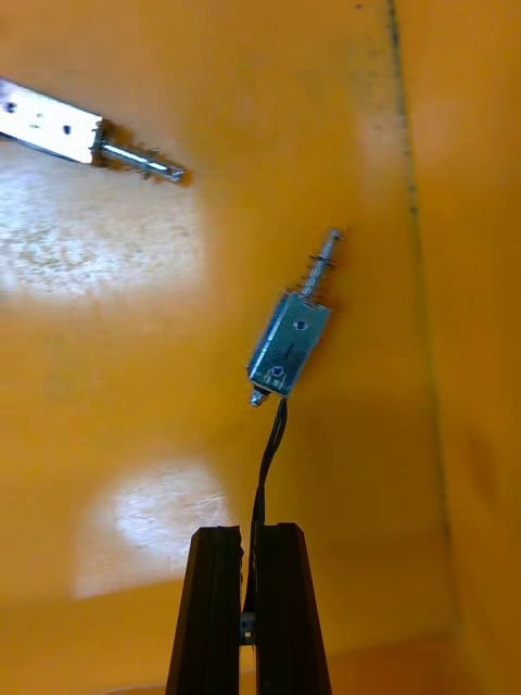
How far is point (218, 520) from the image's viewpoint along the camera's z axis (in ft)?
0.530

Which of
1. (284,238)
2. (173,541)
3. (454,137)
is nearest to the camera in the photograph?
(454,137)

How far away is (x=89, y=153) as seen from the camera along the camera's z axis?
0.382ft

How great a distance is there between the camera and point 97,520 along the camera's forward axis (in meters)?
0.161

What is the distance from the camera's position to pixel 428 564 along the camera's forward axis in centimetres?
16.8

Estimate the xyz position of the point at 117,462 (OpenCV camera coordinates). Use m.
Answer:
(-0.048, 0.046, 0.155)

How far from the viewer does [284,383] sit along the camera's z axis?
0.134 metres

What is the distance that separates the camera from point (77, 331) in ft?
0.468

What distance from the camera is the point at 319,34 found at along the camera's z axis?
0.403 ft

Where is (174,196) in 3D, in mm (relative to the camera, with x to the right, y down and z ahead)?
(-24, -44, 133)

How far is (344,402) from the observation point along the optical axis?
0.150 meters

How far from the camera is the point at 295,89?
0.414 ft

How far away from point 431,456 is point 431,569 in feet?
0.166

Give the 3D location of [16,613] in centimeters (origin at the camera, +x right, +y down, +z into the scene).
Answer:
(-9.5, 11.2, 17.1)

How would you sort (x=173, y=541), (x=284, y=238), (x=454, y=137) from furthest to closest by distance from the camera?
(x=173, y=541) → (x=284, y=238) → (x=454, y=137)

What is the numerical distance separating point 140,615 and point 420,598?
11.4 cm

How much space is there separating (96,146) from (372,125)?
3.21 inches

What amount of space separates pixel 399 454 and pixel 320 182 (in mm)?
99

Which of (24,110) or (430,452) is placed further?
(430,452)

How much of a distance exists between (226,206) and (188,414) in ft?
0.235

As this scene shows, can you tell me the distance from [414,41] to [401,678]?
0.222 metres

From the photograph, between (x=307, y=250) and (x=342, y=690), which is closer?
(x=307, y=250)

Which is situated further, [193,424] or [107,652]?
[107,652]
